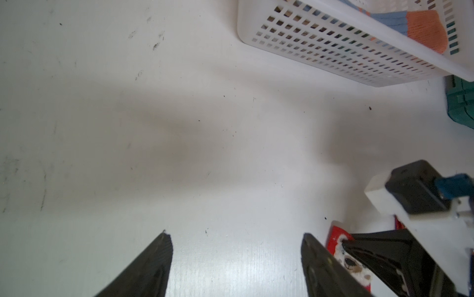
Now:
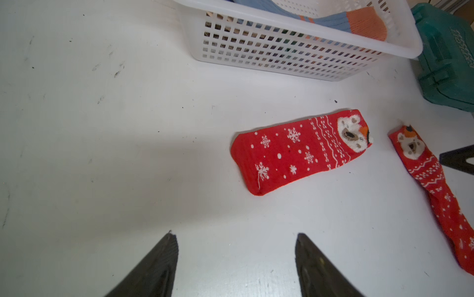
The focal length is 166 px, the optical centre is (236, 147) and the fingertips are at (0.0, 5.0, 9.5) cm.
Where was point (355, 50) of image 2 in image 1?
[412, 60]
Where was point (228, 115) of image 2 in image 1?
[268, 110]
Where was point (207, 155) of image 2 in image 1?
[243, 152]
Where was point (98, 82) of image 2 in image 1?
[136, 54]
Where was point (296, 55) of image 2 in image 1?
[346, 54]
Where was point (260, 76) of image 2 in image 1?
[303, 70]
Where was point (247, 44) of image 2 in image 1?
[305, 35]
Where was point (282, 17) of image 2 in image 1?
[351, 11]
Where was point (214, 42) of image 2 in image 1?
[272, 27]
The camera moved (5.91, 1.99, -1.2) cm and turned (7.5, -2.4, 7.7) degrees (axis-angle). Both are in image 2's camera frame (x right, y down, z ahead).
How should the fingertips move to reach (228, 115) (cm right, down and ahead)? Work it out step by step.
In image 1: (268, 110)
Lens distortion: small
Corrected for the turn = (268, 110) rotated by (-7.5, 2.4, -7.7) degrees = (271, 128)
Shift in x = 271 − 228 = 43 px
Pixels from centre = 271 − 236 = 35 px
Depth = (focal length × move right − pixels from centre × move ahead) ÷ shift = (166 × 5.91 − 35 × (-1.2)) ÷ 43 = (981.06 − (-42)) ÷ 43 = 1023.06 ÷ 43 = 23.8 cm
Right of the camera ≈ -1.0 cm
Down from the camera ≈ -4.2 cm
From the fingertips = (right, down, depth) − fingertips = (-1.0, -4.2, 23.8) − (0.0, 5.0, 9.5) = (-1.0, -9.2, 14.3) cm
Between the fingers? no
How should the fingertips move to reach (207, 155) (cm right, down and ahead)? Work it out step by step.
In image 1: (243, 152)
Lens distortion: small
Corrected for the turn = (243, 152) rotated by (-7.5, 2.4, -7.7) degrees = (252, 172)
Shift in x = 252 − 207 = 45 px
Pixels from centre = 252 − 236 = 16 px
Depth = (focal length × move right − pixels from centre × move ahead) ÷ shift = (166 × 5.91 − 16 × (-1.2)) ÷ 45 = (981.06 − (-19.2)) ÷ 45 = 1000.26 ÷ 45 = 22.2 cm
Right of the camera = (x − centre x) × depth ÷ focal length = (207 − 236) × 22.2 ÷ 166 = -3.9 cm
Down from the camera = (y − centre y) × depth ÷ focal length = (155 − 147) × 22.2 ÷ 166 = 1.1 cm
From the fingertips = (right, down, depth) − fingertips = (-3.9, 1.1, 22.2) − (0.0, 5.0, 9.5) = (-3.9, -3.9, 12.7) cm
Between the fingers? no
